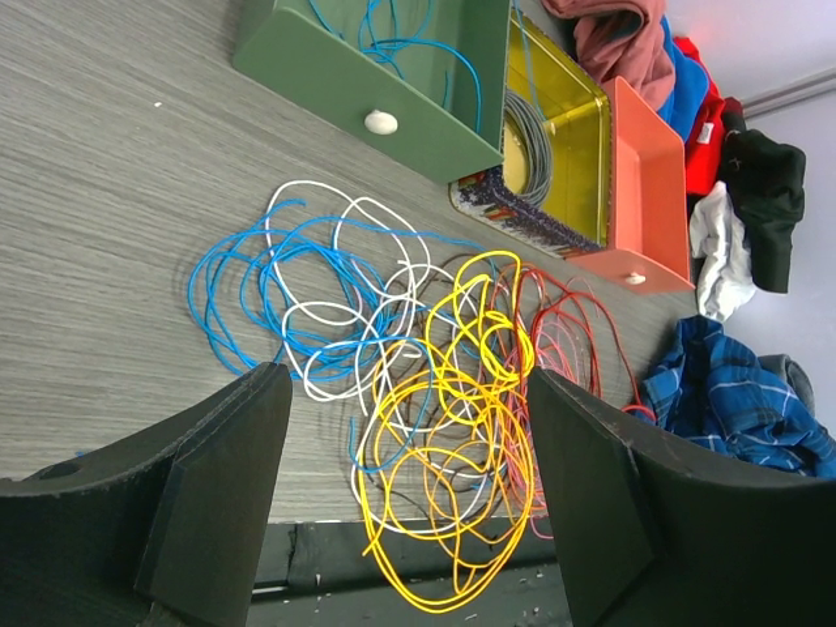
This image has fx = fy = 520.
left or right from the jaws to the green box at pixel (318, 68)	Left
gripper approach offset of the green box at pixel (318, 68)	0.220 m
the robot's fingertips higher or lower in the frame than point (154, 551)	Higher
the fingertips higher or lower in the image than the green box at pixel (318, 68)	Lower
